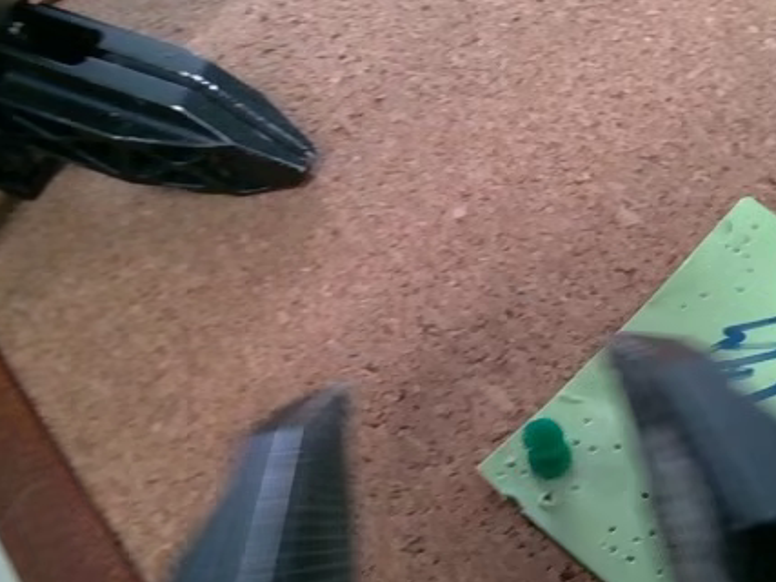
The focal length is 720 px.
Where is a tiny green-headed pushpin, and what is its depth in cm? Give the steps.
Position in the image: (546, 450)
Edge pixels: (537, 418), (556, 477)
Apparent span = sqrt((556 - 537)^2 + (477 - 418)^2) = 62 px
Actual span ≈ 1.1 cm
Depth = focal length * actual span / apparent span = 720 * 1.1 / 62 = 12.8 cm
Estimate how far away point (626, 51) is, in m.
0.178
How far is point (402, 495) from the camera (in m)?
0.131
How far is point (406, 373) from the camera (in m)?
0.143
